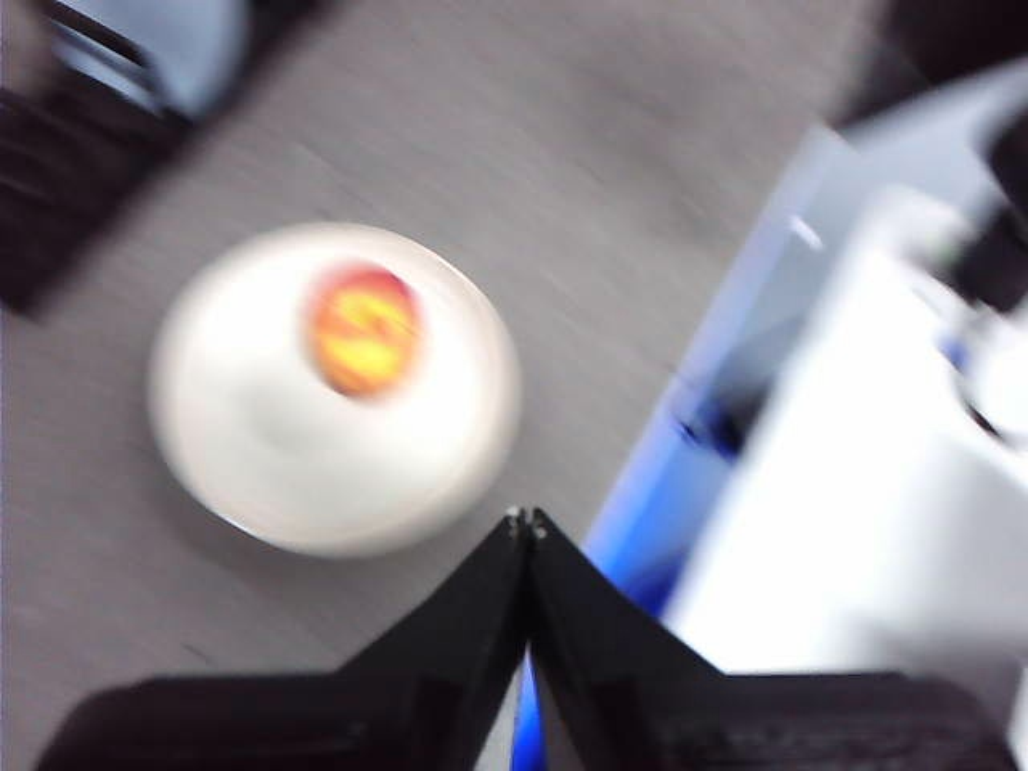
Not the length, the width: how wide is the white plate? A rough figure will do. Around 23 cm
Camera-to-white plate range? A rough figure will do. Around 45 cm
